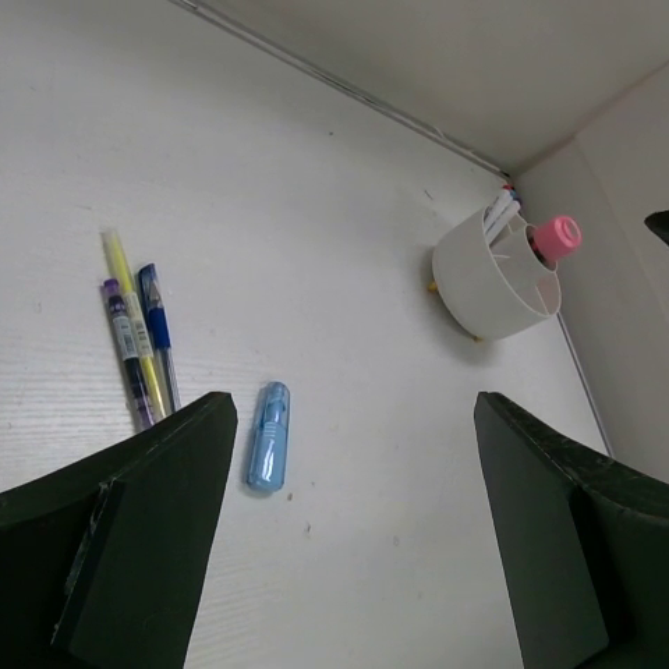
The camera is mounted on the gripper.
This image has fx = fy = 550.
**Question:** What's the minimum gripper opening that fits around the blue marker in centimetres?
**Answer:** 2.6 cm

**Question:** How much is the distance from the cup seen at x=489, y=279 to the blue marker seen at x=269, y=436 in centimetres?
**Answer:** 30.2 cm

**Question:** Seen from the camera, which is farther off, the cup or the pens?
**Answer:** The cup

